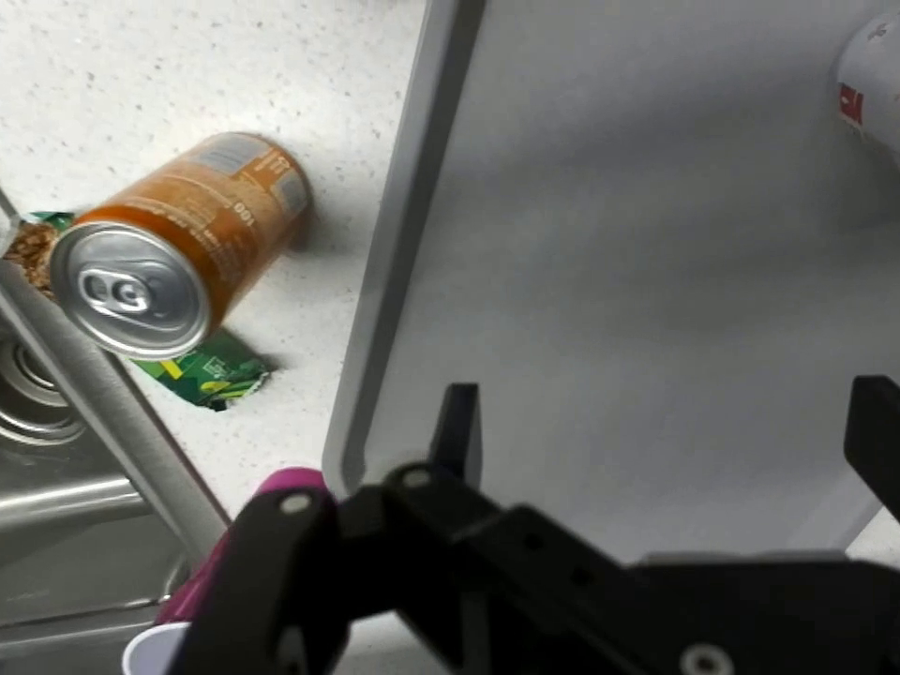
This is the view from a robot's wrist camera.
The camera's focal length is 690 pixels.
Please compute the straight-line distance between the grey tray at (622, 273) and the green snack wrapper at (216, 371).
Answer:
20.8 cm
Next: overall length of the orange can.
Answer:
10.9 cm
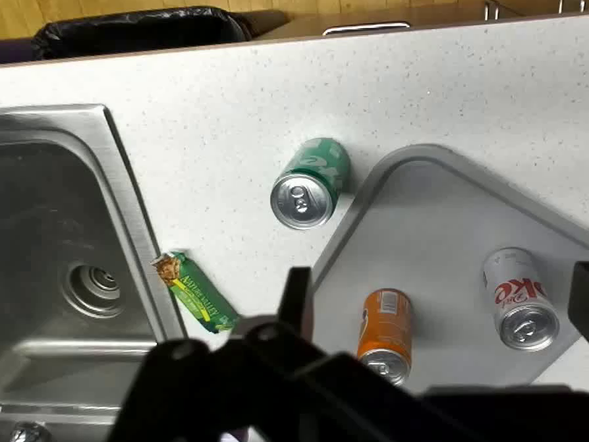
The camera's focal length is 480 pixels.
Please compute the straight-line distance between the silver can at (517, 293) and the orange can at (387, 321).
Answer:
14.1 cm
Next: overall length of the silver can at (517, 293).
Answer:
11.3 cm
